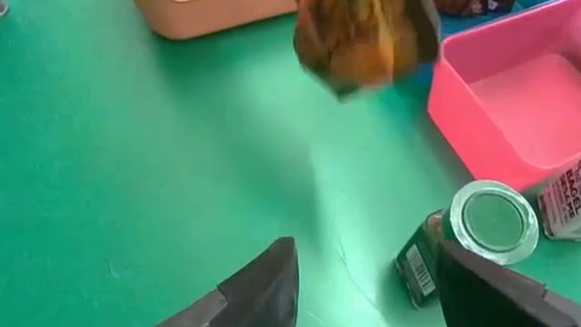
Compute the depth of the dark green jar near x=481, y=229 in camera coordinates. Reply in plain English. 17.8cm from the camera.
At what distance from the camera does the pink tray near x=571, y=88 appear? Reply in plain English. Its depth is about 35.7cm.
Let me know the depth of point x=27, y=197. Reply in plain English. 31.1cm, roughly.
Based on this photo, what's the distance between the dark green jar near x=481, y=229 and the pink tray near x=571, y=88? Reply in plain English. They're about 27.3cm apart.
What's the depth to point x=441, y=198? Reply in plain English. 30.5cm from the camera.
